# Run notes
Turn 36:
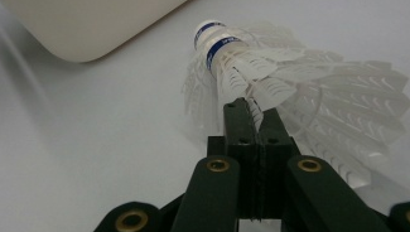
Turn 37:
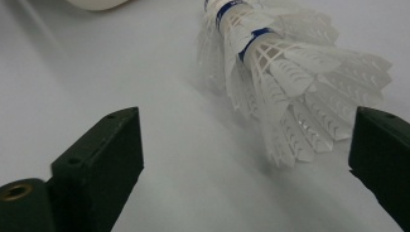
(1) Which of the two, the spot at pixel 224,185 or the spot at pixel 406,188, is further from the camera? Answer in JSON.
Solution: {"result": "spot at pixel 224,185"}
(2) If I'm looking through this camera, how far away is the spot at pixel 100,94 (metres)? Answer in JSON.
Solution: {"result_m": 0.178}
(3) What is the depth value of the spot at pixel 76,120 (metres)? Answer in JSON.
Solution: {"result_m": 0.170}
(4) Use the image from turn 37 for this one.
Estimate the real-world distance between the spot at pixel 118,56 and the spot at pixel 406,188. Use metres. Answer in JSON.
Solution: {"result_m": 0.180}
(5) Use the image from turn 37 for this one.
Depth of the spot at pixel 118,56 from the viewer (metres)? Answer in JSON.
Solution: {"result_m": 0.196}
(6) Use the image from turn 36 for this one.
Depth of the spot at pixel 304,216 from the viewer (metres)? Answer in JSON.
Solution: {"result_m": 0.060}
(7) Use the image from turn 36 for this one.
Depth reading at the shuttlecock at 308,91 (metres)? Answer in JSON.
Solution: {"result_m": 0.120}
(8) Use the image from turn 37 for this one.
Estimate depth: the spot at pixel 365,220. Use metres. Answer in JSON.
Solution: {"result_m": 0.120}
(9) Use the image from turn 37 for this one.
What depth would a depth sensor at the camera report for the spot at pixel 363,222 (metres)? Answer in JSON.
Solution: {"result_m": 0.120}
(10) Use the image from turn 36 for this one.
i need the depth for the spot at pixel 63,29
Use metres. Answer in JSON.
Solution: {"result_m": 0.185}
